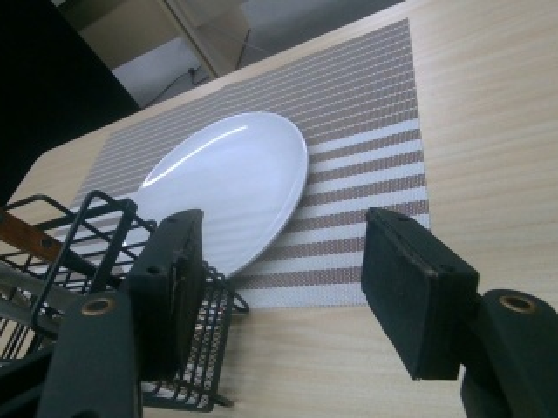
From the camera, how far is point (x=107, y=270), in cm?
=> 16.0
Which has the larger depth value, point (x=260, y=307) or point (x=128, y=72)?
=> point (x=128, y=72)
which is nearer, point (x=257, y=342) or point (x=115, y=164)
=> point (x=257, y=342)
Okay, point (x=183, y=84) versus point (x=129, y=291): which one's closer to the camera?
=> point (x=129, y=291)
Measure the straight-line distance from point (x=260, y=307) to point (x=183, y=84). I need it in cm.
=> 210.8
What distance is there between point (x=129, y=291) and point (x=115, y=164), in cm?
=> 48.8
